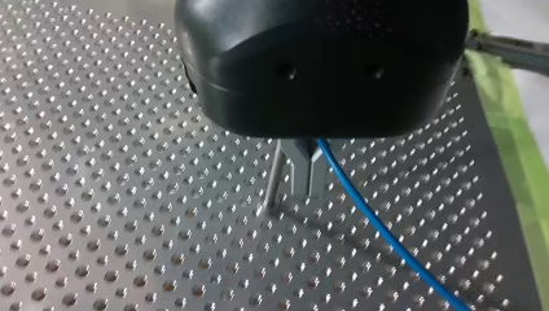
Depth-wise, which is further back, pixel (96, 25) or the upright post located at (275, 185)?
Comparing how far pixel (96, 25) and the upright post located at (275, 185) are from the camera, the farther is pixel (96, 25).
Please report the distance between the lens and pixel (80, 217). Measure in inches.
From the viewpoint of this photo, pixel (80, 217) is 11.6 in away.
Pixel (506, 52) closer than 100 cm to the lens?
Yes.
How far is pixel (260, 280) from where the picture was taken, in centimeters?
The depth of pixel (260, 280) is 28.7 cm.
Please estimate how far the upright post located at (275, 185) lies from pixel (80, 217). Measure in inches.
A straight line from the upright post located at (275, 185) to pixel (80, 217) would be 5.8 in long.
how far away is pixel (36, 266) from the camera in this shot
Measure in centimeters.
Along the camera's viewing axis, pixel (36, 266) is 27.0 cm out.
